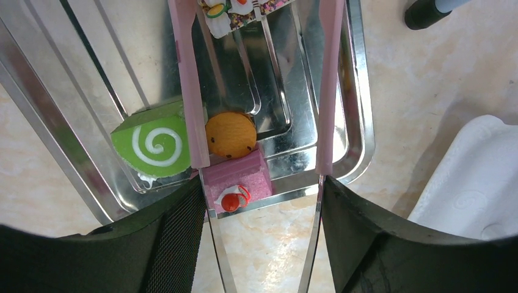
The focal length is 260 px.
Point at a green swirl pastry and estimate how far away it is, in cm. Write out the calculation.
Pixel: (149, 135)
Endpoints: (144, 111), (162, 177)
Apparent span = sqrt((162 - 144)^2 + (177 - 111)^2) = 68 px
Real span: about 5.2 cm
Depth = focal length * real span / apparent span = 260 * 5.2 / 68 = 19.9 cm
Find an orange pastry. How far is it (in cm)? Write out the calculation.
Pixel: (229, 127)
Endpoints: (228, 111), (234, 158)
Apparent span = sqrt((234 - 228)^2 + (158 - 111)^2) = 47 px
Real span: about 4.0 cm
Depth = focal length * real span / apparent span = 260 * 4.0 / 47 = 22.1 cm
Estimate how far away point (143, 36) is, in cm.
18.9
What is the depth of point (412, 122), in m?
0.230
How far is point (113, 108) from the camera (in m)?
0.210
